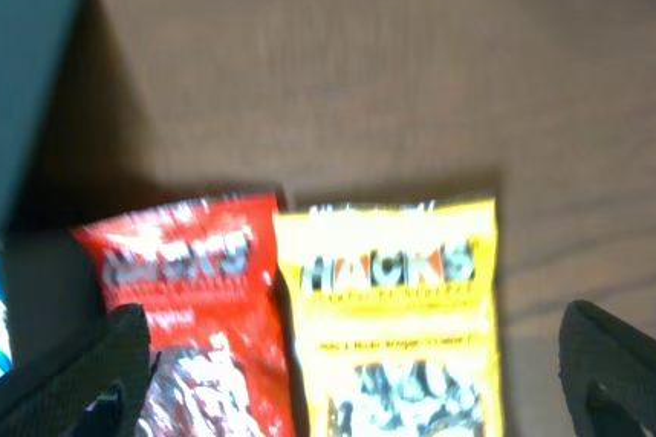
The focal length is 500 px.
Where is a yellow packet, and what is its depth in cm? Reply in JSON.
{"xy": [387, 269], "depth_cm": 25.0}
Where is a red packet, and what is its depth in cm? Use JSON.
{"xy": [184, 254], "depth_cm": 27.8}
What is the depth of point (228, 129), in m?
0.291
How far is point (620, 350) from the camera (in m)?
0.072
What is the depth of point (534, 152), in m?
0.253
